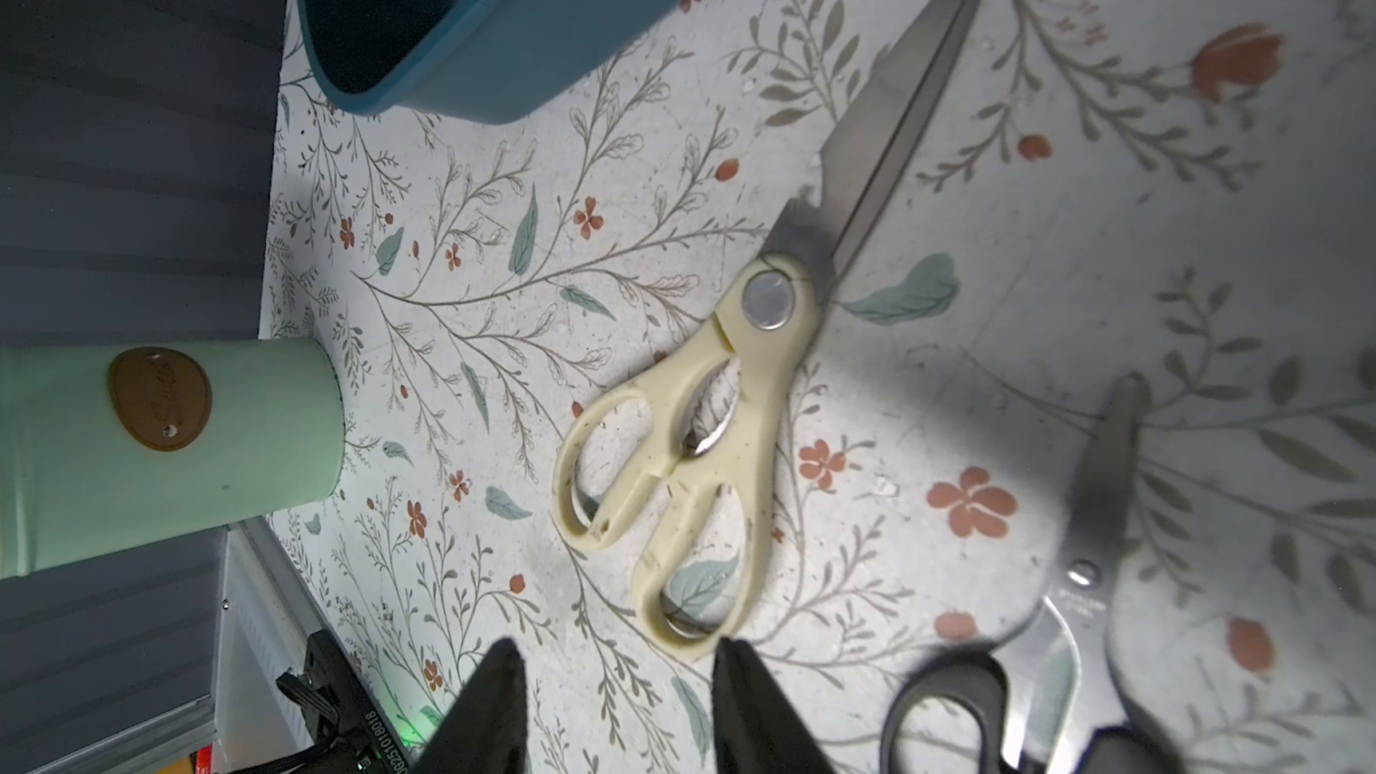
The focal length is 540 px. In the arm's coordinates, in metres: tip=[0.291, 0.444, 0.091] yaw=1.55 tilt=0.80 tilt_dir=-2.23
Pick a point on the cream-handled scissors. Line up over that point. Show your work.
Cream-handled scissors: pixel (763, 322)
Spot straight below the gripper: (801, 543)
Gap right in the image ~ -0.005 m
Gap up in the image ~ 0.060 m
Image right, in the arm's axes = (cos(yaw), sin(yaw)) = (cos(1.55), sin(1.55)) = (0.021, 1.000)
Image up, in the arm's axes = (-sin(yaw), cos(yaw)) = (-1.000, 0.021)
Move = gap right * image right + gap up * image up = -0.005 * (0.021, 1.000) + 0.060 * (-1.000, 0.021) = (-0.060, -0.004) m
Goal = tip + move = (0.291, 0.444) + (-0.060, -0.004) = (0.231, 0.440) m
Length of the move = sqrt((-0.060)**2 + (-0.004)**2) = 0.060 m
Lined up before the move (within 0.02 m)? 0.060 >= 0.02, so no
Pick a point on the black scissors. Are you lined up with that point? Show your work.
Black scissors: pixel (1098, 758)
Spot straight below the gripper: (801, 543)
Gap right in the image ~ 0.066 m
Gap up in the image ~ -0.028 m
Image right, in the arm's axes = (cos(yaw), sin(yaw)) = (cos(1.55), sin(1.55)) = (0.021, 1.000)
Image up, in the arm's axes = (-sin(yaw), cos(yaw)) = (-1.000, 0.021)
Move = gap right * image right + gap up * image up = 0.066 * (0.021, 1.000) + (-0.028) * (-1.000, 0.021) = (0.029, 0.065) m
Goal = tip + move = (0.291, 0.444) + (0.029, 0.065) = (0.320, 0.509) m
Length of the move = sqrt(0.029**2 + 0.065**2) = 0.071 m
Lined up (within 0.02 m)? 0.071 >= 0.02, so no
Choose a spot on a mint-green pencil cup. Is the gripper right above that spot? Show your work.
Mint-green pencil cup: pixel (108, 448)
Spot straight below the gripper: (801, 543)
Gap right in the image ~ -0.286 m
Gap up in the image ~ 0.007 m
Image right, in the arm's axes = (cos(yaw), sin(yaw)) = (cos(1.55), sin(1.55)) = (0.021, 1.000)
Image up, in the arm's axes = (-sin(yaw), cos(yaw)) = (-1.000, 0.021)
Move = gap right * image right + gap up * image up = -0.286 * (0.021, 1.000) + 0.007 * (-1.000, 0.021) = (-0.013, -0.286) m
Goal = tip + move = (0.291, 0.444) + (-0.013, -0.286) = (0.278, 0.158) m
Length of the move = sqrt((-0.013)**2 + (-0.286)**2) = 0.286 m
Lined up (within 0.02 m)? 0.286 >= 0.02, so no
